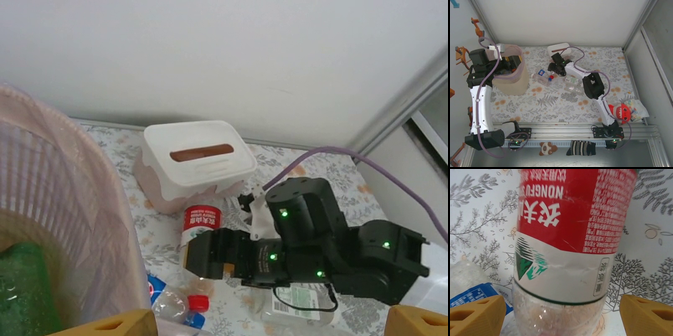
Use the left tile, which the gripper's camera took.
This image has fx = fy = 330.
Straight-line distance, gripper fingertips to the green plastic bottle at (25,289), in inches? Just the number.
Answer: 8.6
